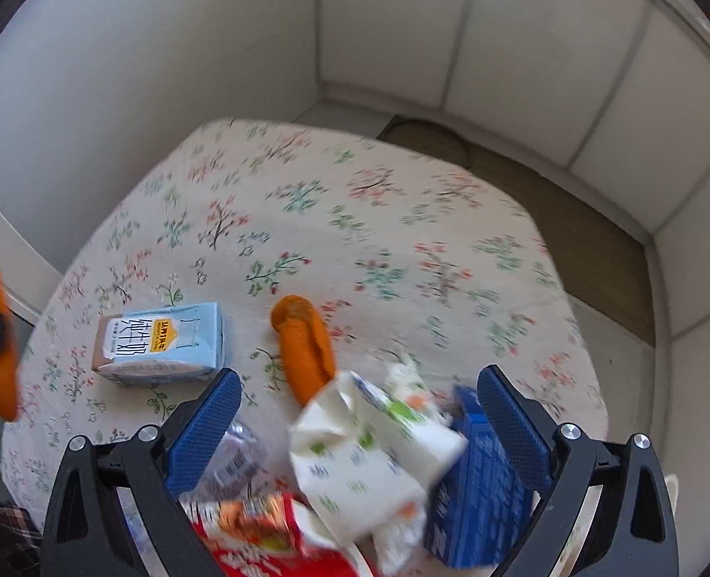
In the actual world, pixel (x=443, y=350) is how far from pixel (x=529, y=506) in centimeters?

Roughly 13.6 cm

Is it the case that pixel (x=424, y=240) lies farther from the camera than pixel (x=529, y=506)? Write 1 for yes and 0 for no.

1

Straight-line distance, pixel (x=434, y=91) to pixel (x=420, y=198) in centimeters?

Roughly 60.4 cm

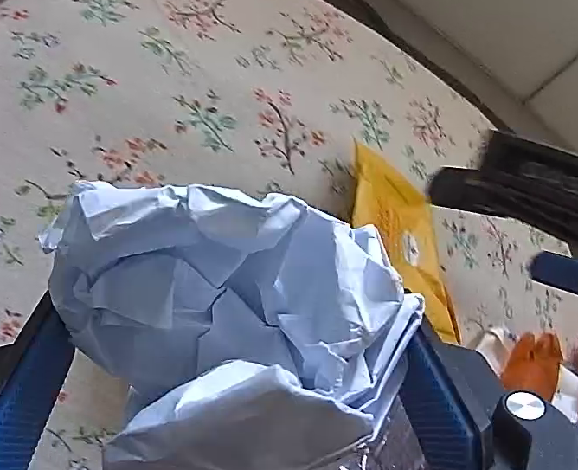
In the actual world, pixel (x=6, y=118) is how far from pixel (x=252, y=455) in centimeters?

Roughly 22.4 cm

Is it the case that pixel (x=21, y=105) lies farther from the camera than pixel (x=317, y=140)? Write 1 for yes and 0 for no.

0

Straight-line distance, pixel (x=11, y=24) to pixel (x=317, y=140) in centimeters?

Roughly 20.4 cm

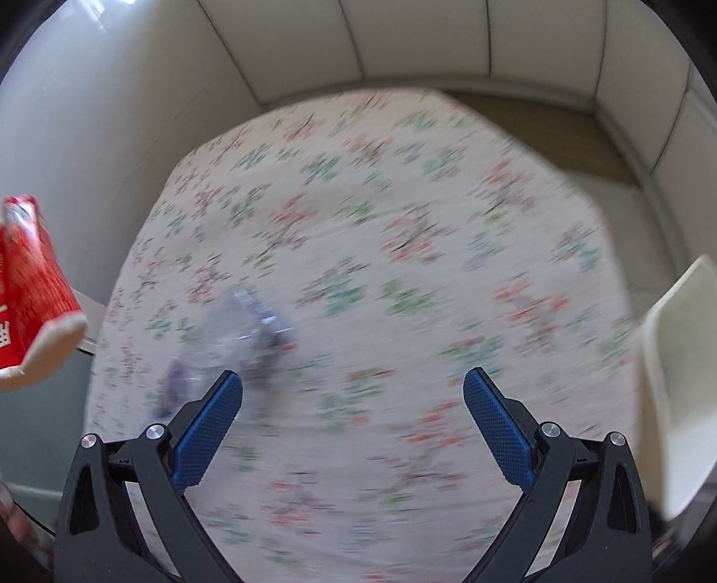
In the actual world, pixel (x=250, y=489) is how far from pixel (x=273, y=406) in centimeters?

Roughly 7.2 cm

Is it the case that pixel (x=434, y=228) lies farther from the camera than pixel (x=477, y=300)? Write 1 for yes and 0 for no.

1

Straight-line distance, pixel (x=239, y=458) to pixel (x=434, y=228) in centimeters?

Roughly 23.2 cm

